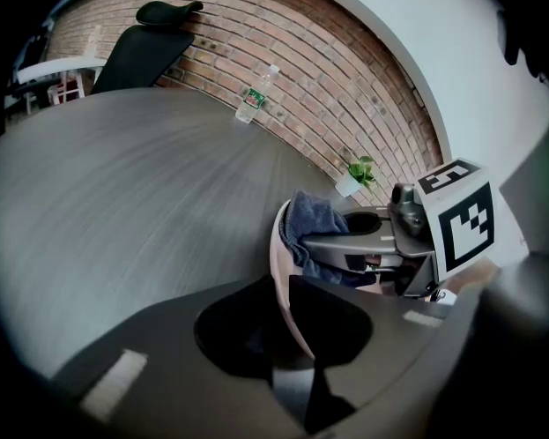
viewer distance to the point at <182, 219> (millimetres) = 109
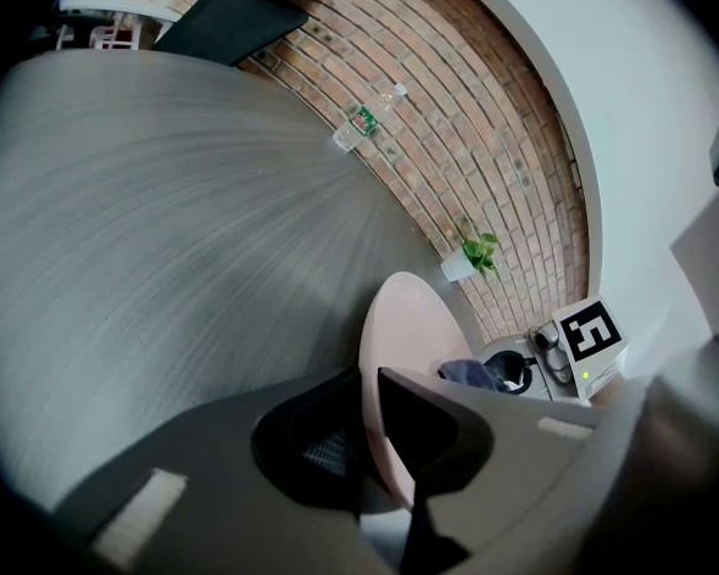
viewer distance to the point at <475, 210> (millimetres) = 578
